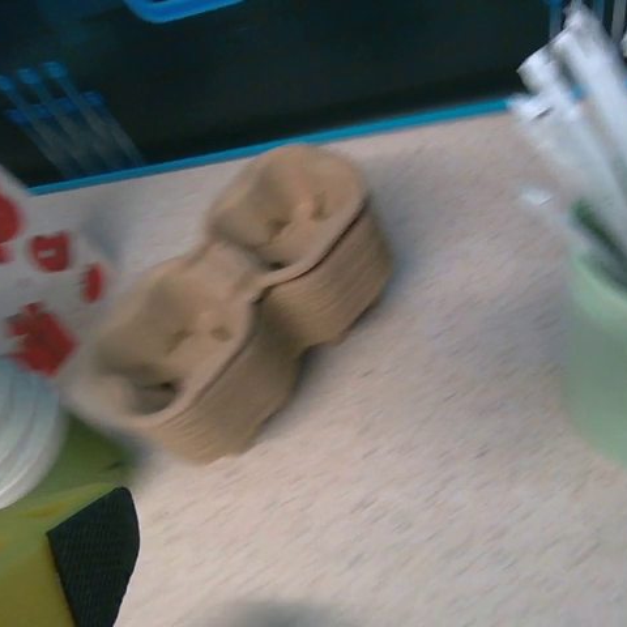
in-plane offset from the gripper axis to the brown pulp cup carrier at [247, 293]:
0.080 m to the left / 0.052 m down
